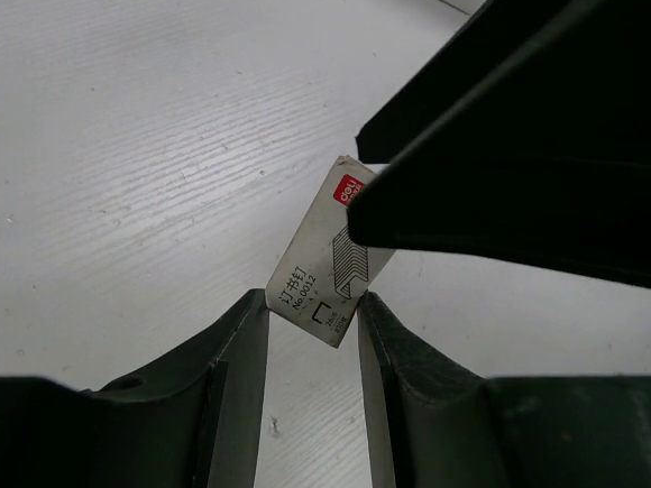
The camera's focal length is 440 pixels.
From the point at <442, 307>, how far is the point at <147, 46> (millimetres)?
236 mm.

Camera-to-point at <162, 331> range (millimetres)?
220 mm.

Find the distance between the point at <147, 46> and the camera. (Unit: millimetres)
249 mm.

